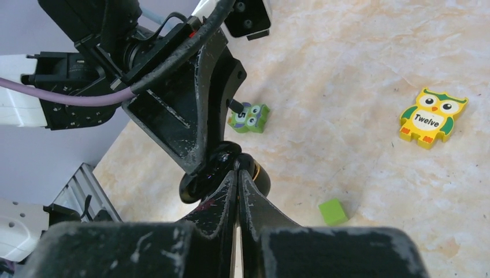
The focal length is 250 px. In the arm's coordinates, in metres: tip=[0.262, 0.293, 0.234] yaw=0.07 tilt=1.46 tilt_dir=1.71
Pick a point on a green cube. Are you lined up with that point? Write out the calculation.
Green cube: pixel (332, 211)
Where the gripper would land, going straight down: (325, 240)
Error right in the image: about 0.019 m
Error up in the image: about 0.027 m
Image right, in the arm's axes = (cos(yaw), sin(yaw)) = (cos(0.07), sin(0.07)) = (0.998, 0.070)
Image up, in the arm's axes = (-sin(yaw), cos(yaw)) = (-0.070, 0.998)
Move = error right * image right + error up * image up = 0.019 * (0.998, 0.070) + 0.027 * (-0.070, 0.998) = (0.017, 0.028) m
New position = tip + move = (0.262, 0.293) + (0.017, 0.028) = (0.279, 0.321) m
Distance to move = sqrt(0.017^2 + 0.028^2) = 0.033 m
Lined up (within 0.02 m)? 0.033 >= 0.02, so no
